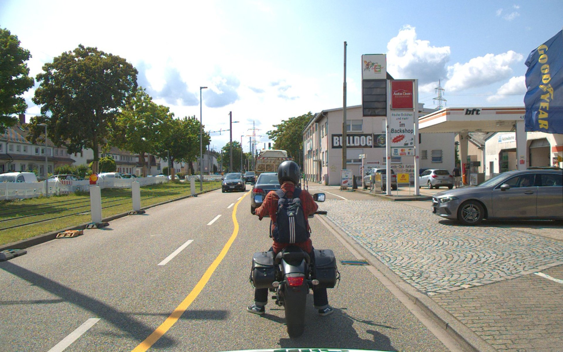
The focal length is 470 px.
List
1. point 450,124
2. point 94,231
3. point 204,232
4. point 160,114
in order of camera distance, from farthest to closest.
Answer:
point 160,114 → point 450,124 → point 94,231 → point 204,232

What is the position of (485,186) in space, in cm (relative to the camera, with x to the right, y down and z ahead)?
(524, 33, 1245)

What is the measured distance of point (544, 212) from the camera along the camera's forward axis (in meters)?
12.3

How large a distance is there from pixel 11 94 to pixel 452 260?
2592cm

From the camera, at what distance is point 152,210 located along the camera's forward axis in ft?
66.2

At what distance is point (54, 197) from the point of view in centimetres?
3128

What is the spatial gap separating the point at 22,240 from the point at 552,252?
11024 millimetres

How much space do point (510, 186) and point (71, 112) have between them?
34769mm

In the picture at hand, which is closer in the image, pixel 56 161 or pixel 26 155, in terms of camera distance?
pixel 26 155

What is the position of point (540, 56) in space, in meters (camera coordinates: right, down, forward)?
(9.00, -3.95, 16.76)

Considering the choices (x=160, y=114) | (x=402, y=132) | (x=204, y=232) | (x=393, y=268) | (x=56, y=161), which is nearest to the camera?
(x=393, y=268)

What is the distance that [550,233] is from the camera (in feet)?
34.7

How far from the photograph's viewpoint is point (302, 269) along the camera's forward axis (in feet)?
14.8

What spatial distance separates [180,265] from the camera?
7.85m

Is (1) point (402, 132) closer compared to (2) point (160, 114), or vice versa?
(1) point (402, 132)

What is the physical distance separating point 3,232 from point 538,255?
1313 cm

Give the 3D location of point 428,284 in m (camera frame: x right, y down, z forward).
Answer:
(1.90, 1.42, 6.32)

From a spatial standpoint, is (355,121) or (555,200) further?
(355,121)

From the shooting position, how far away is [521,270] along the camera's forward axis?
6960mm

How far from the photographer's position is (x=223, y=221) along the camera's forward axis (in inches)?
574

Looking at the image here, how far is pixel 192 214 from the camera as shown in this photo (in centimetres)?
1735

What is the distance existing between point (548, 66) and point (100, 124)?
116ft

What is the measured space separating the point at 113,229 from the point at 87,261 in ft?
17.1
